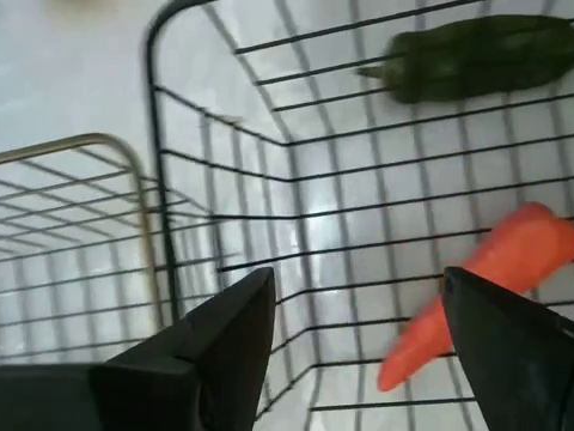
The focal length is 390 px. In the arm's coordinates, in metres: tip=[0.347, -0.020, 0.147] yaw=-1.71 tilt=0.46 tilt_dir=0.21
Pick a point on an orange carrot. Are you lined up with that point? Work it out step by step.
Orange carrot: pixel (525, 249)
Where the gripper would land: (378, 266)
Error right in the image: about 0.078 m
Error up in the image: about 0.010 m
Image right, in the arm's axes = (cos(yaw), sin(yaw)) = (cos(-1.71), sin(-1.71)) = (-0.139, -0.990)
Image up, in the arm's axes = (-sin(yaw), cos(yaw)) = (0.990, -0.139)
Move = error right * image right + error up * image up = 0.078 * (-0.139, -0.990) + 0.010 * (0.990, -0.139) = (-0.001, -0.079) m
Goal = tip + move = (0.347, -0.020) + (-0.001, -0.079) = (0.346, -0.099) m
Distance to move = sqrt((-0.001)^2 + (-0.079)^2) = 0.079 m
Lined up (within 0.02 m)? 0.079 >= 0.02, so no
